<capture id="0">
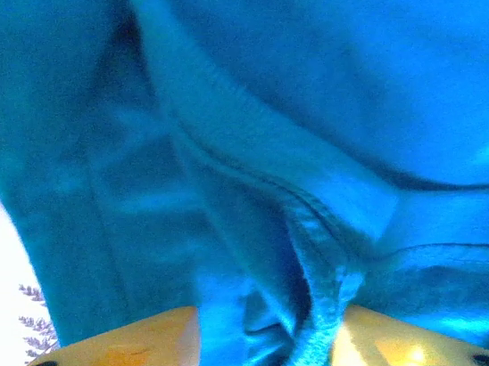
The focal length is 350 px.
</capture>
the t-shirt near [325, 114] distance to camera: 0.082 meters
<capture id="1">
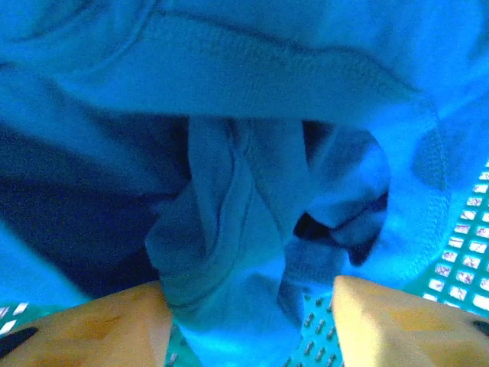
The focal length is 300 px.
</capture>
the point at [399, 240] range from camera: 0.117 meters
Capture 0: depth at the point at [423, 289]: 0.094 meters
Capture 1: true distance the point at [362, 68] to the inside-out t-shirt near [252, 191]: 0.042 meters
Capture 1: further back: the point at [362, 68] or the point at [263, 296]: The point at [263, 296]
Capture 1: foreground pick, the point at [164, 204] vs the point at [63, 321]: The point at [63, 321]
